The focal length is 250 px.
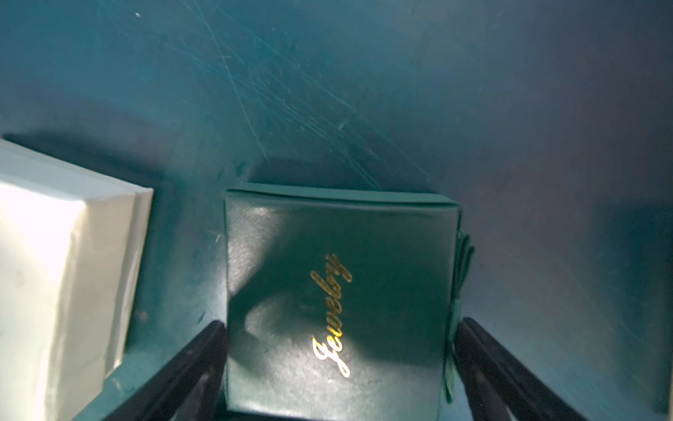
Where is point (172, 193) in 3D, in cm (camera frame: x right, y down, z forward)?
(-7.4, -0.7, 11.2)

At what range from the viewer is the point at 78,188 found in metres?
0.085

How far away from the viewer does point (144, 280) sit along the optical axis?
0.120 m

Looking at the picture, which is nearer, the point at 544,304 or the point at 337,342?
the point at 337,342

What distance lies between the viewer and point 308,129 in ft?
0.343

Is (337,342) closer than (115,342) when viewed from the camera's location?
Yes

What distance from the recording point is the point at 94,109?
10.8 cm

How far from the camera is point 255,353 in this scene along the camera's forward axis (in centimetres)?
8.7

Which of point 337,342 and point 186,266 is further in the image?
point 186,266

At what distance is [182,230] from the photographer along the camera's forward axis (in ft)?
0.377

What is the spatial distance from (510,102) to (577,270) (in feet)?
0.235

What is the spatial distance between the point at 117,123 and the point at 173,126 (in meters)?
0.026

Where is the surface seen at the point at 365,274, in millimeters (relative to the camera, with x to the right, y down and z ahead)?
(9, 19, 81)

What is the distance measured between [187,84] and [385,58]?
3.30 inches

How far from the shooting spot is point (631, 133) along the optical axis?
97 millimetres

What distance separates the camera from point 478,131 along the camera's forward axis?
0.330ft

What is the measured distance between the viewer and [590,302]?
10.9 centimetres

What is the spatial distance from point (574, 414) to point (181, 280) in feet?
0.464

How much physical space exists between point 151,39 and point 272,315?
0.116m

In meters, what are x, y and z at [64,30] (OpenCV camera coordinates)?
(-0.117, -0.072, 0.104)

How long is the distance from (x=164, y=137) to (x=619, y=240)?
196 millimetres
